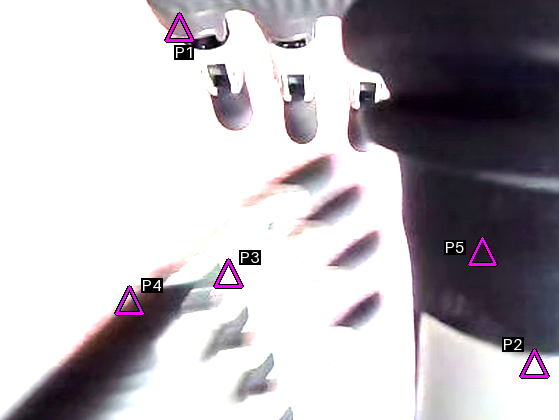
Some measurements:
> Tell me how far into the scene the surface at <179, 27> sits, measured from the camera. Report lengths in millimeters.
112
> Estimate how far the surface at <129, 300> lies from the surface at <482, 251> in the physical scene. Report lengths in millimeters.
109
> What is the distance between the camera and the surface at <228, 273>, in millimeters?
158
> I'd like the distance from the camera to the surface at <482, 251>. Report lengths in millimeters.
58
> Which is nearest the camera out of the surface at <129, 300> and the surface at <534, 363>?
surface at <534, 363>
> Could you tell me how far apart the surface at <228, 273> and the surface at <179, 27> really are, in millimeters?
85
